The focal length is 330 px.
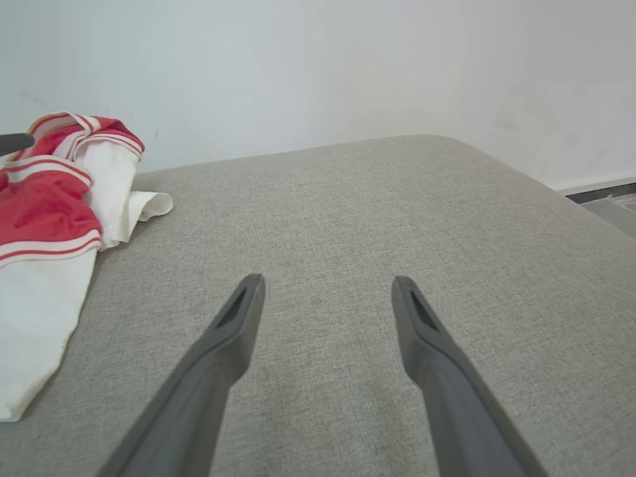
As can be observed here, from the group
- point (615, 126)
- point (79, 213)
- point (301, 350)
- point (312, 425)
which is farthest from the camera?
point (615, 126)

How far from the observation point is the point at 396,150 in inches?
15.85

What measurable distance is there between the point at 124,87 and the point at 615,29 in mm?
943

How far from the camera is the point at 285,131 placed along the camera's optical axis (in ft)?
1.98

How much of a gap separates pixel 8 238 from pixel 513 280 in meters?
0.33

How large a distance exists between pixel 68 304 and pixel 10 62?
1.610 feet

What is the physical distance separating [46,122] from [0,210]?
0.10m

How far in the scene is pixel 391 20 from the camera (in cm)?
52.8

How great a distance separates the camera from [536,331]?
176 mm

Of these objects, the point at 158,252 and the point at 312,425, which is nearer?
the point at 312,425

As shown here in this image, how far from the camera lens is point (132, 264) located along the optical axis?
230mm

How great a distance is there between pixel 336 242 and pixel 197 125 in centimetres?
44.0

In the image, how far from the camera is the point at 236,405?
0.15m

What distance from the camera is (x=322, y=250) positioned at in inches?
9.21

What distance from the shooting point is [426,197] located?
0.958ft

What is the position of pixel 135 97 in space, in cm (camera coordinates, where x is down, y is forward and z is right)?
(-22.5, 52.1, -29.1)

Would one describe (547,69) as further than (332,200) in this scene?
Yes

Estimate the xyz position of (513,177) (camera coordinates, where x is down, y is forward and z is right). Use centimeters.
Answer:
(-6.4, 32.8, 20.2)

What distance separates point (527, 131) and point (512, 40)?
0.22 meters

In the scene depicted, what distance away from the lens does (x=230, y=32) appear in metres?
0.50

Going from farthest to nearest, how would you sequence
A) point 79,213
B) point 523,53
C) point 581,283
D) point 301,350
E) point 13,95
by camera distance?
point 523,53
point 13,95
point 79,213
point 581,283
point 301,350

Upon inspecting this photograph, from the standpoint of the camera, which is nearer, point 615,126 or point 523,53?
point 523,53

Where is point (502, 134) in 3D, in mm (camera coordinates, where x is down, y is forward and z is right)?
(-234, 708, 412)
